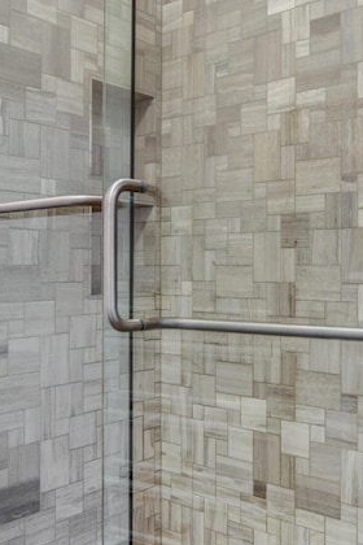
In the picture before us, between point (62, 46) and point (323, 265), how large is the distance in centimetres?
84

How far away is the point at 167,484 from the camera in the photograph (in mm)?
1217

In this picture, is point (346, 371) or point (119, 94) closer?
point (346, 371)

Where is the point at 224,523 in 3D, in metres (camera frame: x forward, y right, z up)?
(1.16, 0.07, -0.38)

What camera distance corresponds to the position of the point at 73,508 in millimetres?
1616

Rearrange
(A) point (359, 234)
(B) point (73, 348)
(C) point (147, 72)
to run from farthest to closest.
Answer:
(B) point (73, 348) → (C) point (147, 72) → (A) point (359, 234)

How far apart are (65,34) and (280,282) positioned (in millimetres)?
809

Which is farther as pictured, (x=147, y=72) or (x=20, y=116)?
(x=20, y=116)

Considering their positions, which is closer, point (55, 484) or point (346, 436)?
point (346, 436)

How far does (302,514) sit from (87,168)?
80 centimetres

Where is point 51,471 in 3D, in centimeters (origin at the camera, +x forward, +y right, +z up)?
(164, -28, -42)

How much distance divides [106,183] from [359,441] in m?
0.57

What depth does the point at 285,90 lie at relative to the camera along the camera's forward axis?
3.45 ft

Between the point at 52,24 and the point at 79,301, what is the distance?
61 cm

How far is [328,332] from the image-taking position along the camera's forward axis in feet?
3.41

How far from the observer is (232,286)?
3.73 ft

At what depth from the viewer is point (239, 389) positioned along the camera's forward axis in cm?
114

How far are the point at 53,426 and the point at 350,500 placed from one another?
0.78 m

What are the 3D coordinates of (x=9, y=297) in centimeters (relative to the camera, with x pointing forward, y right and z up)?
(169, -39, -5)

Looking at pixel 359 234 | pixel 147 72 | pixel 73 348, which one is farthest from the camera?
pixel 73 348

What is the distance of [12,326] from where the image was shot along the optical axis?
66.6 inches

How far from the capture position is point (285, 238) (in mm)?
1073

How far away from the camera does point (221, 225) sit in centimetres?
114
